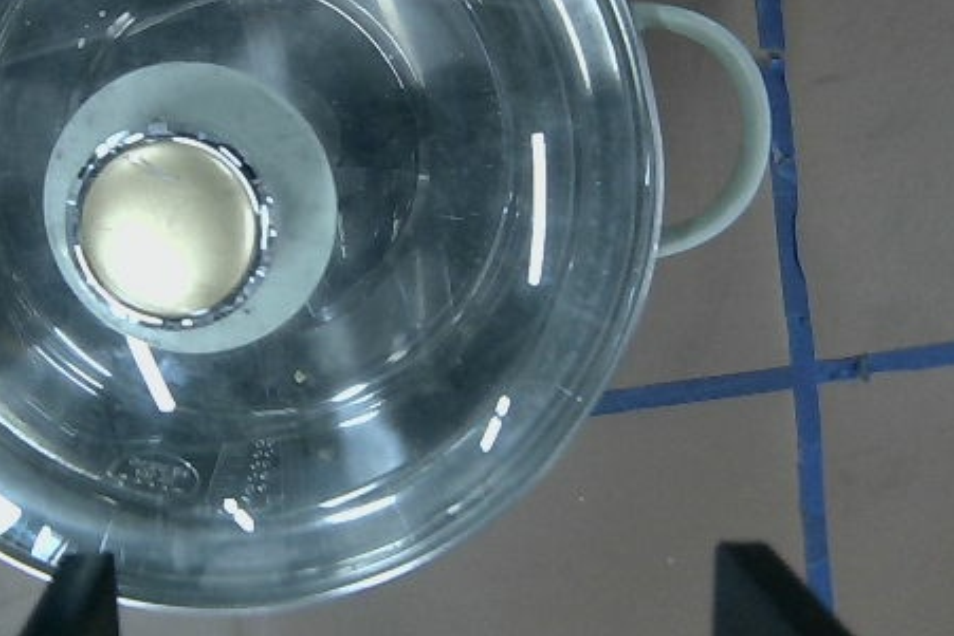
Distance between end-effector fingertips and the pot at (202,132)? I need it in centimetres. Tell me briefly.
Approximately 10.4 cm.
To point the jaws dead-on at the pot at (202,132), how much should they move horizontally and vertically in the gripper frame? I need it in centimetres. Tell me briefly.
Go 4.2 cm to the left and 6.9 cm up.
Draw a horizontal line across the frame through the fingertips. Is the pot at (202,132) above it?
Yes.
